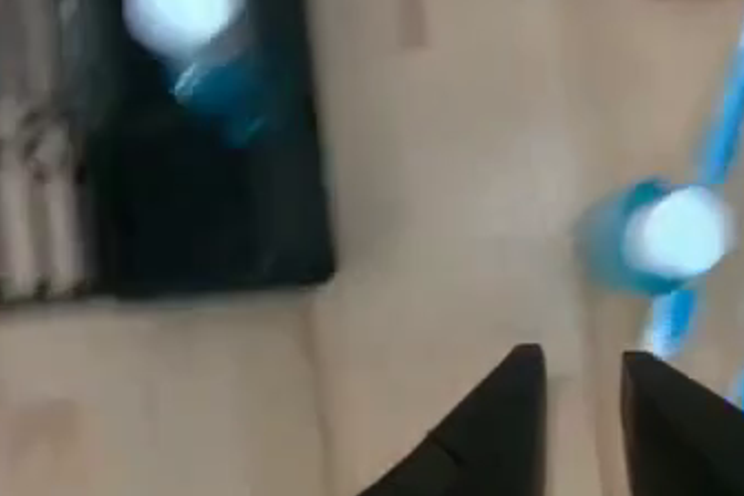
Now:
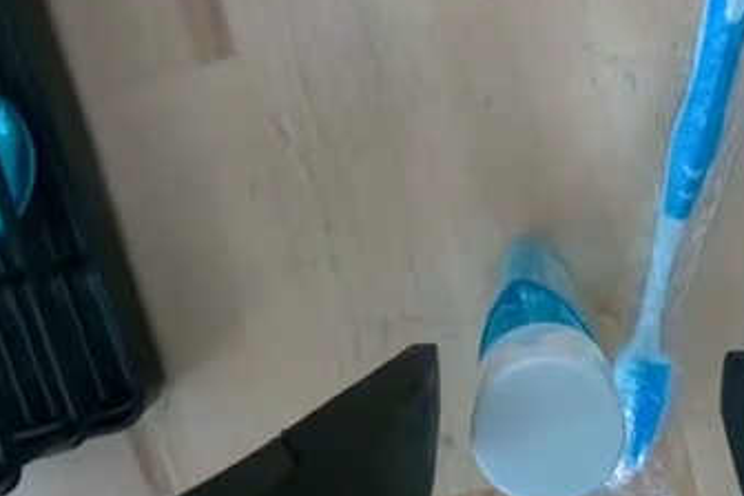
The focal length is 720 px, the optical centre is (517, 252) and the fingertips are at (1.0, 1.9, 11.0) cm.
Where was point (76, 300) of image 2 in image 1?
[299, 190]
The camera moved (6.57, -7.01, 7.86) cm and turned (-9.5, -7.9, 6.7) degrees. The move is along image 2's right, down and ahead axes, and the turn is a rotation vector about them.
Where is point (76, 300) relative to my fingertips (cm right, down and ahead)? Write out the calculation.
Match in image 1: (299, 190)
Lens distortion: small
Corrected for the turn = (299, 190) rotated by (9.5, 7.9, -6.7) degrees = (387, 91)
Parallax in x = 387 - 76 = 311 px
Pixels from centre = 387 - 517 = -130 px
Depth = (focal length × move right - pixels from centre × move ahead) / parallax = (720 × 6.57 - (-130) × 7.86) / 311 = (4730.4 - (-1021.8)) / 311 = 5752.2 / 311 = 18.5 cm
Right of the camera ≈ -11.5 cm
Down from the camera ≈ 1.2 cm
Offset = (right, down, depth) - fingertips = (-11.5, 1.2, 18.5) - (1.0, 1.9, 11.0) = (-12.5, -0.7, 7.5) cm
Between the fingers? no
